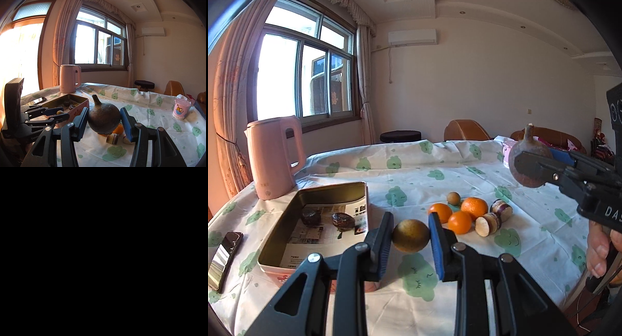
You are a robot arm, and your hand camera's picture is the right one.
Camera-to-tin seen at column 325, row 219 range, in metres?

0.25 meters

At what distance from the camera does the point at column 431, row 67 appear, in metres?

2.09 meters

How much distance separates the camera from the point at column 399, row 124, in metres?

2.53 meters

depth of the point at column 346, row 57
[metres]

1.68 meters

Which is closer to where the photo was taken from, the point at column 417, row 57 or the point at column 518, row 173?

The point at column 518, row 173

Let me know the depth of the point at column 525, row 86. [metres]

1.90 meters

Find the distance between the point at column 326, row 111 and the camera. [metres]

1.59 meters

